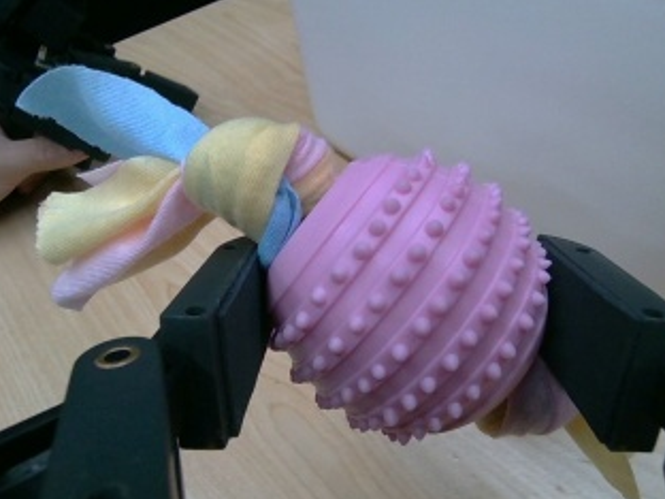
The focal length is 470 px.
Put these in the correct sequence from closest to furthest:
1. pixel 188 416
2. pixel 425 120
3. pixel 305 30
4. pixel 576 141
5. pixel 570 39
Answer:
pixel 188 416
pixel 570 39
pixel 576 141
pixel 425 120
pixel 305 30

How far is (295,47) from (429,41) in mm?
269

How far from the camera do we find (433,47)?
0.187 meters

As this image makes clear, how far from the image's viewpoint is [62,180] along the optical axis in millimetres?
342

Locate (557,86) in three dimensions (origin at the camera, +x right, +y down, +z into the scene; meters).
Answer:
(0.077, -0.056, 0.154)

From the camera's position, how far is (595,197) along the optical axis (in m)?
0.169

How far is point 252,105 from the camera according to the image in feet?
1.228

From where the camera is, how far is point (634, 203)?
15.8 centimetres

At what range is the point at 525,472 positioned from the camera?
0.176m

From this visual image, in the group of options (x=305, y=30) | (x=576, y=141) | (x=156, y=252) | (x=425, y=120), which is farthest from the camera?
(x=305, y=30)

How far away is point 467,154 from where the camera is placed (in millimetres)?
211

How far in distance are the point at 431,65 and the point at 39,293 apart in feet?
0.810

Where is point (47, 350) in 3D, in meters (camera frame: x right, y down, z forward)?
(-0.147, 0.052, 0.248)

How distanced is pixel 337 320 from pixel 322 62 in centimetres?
21.2

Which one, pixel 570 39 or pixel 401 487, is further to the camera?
pixel 401 487

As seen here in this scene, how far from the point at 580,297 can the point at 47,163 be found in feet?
1.011

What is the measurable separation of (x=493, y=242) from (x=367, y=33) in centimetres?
16.6

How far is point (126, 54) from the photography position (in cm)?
46.5

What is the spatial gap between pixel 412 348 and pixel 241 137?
0.051m

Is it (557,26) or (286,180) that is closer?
(286,180)

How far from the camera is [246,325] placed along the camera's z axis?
0.267ft

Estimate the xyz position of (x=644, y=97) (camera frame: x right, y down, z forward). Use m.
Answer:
(0.095, -0.046, 0.134)
